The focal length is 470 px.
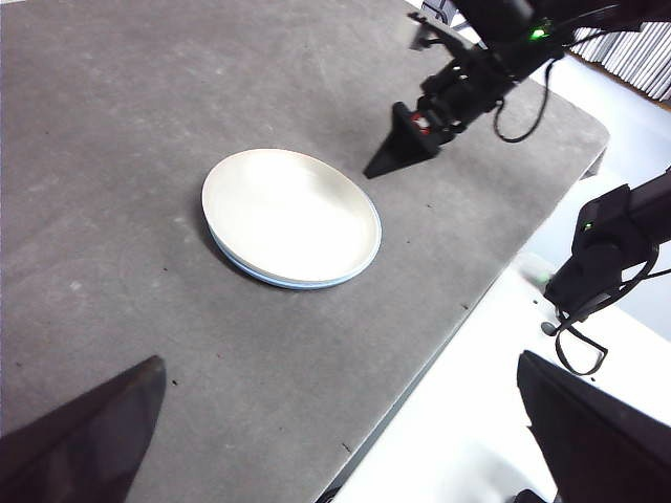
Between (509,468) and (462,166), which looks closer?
(509,468)

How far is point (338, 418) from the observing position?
0.427m

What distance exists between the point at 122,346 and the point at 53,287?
89mm

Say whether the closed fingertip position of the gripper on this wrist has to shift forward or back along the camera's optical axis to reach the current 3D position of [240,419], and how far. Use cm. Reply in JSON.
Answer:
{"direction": "forward", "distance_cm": 28.2}

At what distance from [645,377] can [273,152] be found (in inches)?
19.90

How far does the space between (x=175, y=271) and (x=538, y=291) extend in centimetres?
41.8

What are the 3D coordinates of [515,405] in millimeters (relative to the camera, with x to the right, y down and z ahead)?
(172, 153, 479)

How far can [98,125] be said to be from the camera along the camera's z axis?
58.5cm

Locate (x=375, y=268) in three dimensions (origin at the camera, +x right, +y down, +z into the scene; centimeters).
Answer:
(3.8, 1.9, 55.2)

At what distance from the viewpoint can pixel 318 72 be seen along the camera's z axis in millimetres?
786

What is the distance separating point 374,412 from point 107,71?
0.570 metres

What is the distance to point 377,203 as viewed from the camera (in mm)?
624

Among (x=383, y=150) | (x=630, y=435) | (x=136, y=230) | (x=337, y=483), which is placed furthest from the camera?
(x=383, y=150)

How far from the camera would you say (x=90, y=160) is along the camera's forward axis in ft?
1.791

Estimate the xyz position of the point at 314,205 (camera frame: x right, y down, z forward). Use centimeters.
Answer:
(-3.6, -5.6, 57.6)

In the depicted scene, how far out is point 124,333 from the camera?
42.6 cm

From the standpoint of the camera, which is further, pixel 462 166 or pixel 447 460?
pixel 462 166

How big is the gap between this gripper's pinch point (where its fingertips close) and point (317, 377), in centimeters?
33.6

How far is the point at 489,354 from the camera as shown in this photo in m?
0.510

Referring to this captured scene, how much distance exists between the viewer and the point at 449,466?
42.3 centimetres

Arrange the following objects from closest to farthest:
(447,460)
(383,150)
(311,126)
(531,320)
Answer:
(447,460)
(531,320)
(383,150)
(311,126)

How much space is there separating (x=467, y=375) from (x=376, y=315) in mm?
110

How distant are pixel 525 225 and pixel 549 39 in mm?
287

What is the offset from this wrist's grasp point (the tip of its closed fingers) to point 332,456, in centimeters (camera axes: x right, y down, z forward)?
(-1.0, 14.4, 28.3)

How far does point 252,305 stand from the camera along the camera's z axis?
479 millimetres

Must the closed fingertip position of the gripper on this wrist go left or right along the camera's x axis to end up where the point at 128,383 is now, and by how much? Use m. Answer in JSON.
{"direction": "left", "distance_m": 0.048}
